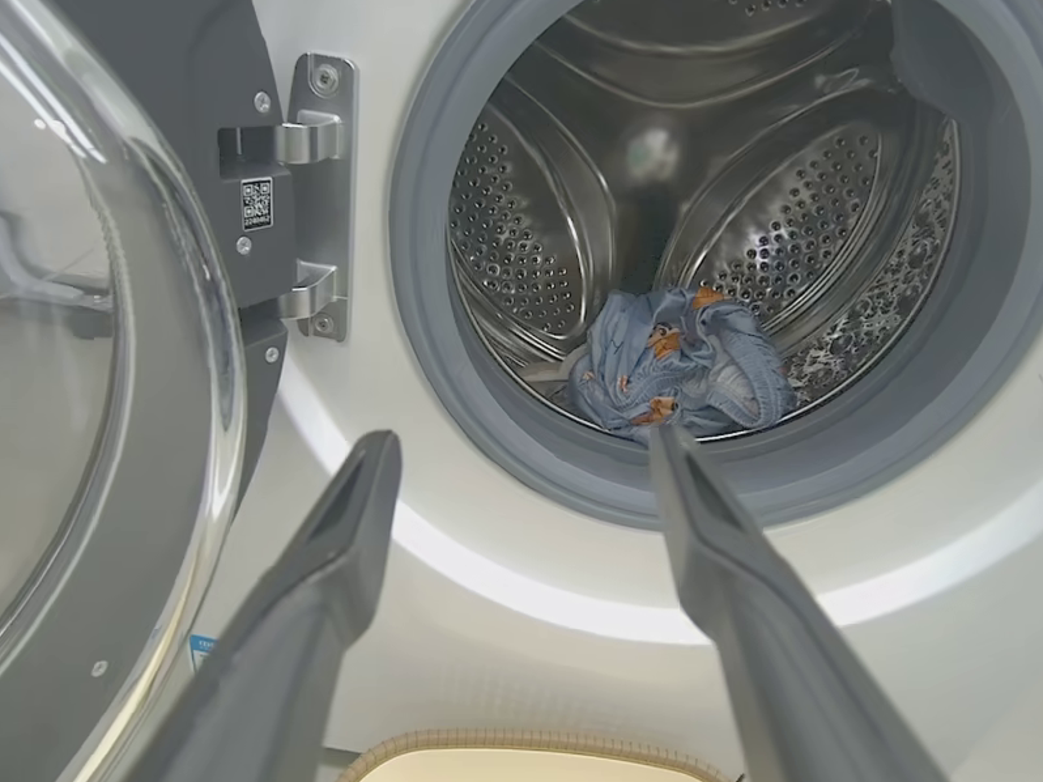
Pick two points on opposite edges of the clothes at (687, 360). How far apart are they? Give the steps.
Physical span ≈ 13.0 cm
Edge pixels: (565, 376), (777, 349)
Span in pixels = √((777 - 565)² + (376 - 349)²) = 214 px
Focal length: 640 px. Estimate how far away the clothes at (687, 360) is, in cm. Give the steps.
Depth = focal length × physical span / span in pixels = 640 × 13.0 / 214 = 38.9 cm
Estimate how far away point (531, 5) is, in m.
0.209
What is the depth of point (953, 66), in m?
0.258
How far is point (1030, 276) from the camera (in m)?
0.262
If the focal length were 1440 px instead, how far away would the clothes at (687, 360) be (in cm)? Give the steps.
Depth = focal length × physical span / span in pixels = 1440 × 13.0 / 214 = 87.5 cm
